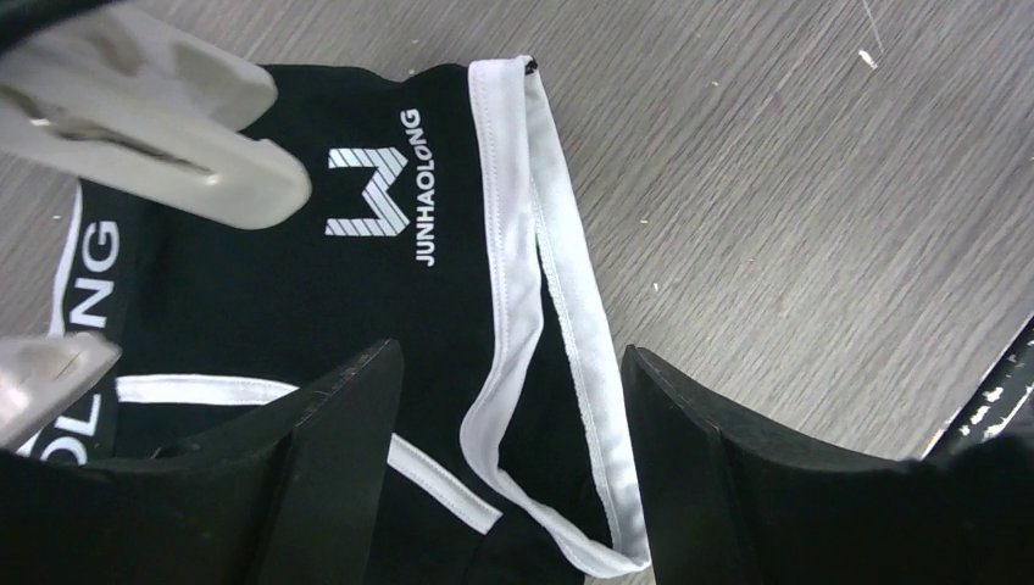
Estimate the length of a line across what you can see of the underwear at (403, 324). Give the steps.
True size ≈ 17.9 cm
Edges: (105, 335), (604, 318)
Size in the image = √((604 - 105)² + (335 - 318)²) = 499 px
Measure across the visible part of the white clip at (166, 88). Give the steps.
True size ≈ 2.2 cm
Edges: (133, 192), (185, 32)
Size in the image = √((185 - 133)² + (192 - 32)²) = 168 px
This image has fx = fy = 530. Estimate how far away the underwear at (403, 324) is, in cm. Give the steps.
Distance from the camera = focal length · true size / size in the image = 530 · 17.9 / 499 = 19.0 cm
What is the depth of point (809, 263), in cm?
18.2
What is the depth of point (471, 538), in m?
0.178
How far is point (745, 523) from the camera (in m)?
0.069
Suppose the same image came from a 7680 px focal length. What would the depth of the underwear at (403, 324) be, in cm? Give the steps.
Distance from the camera = focal length · true size / size in the image = 7680 · 17.9 / 499 = 275.5 cm
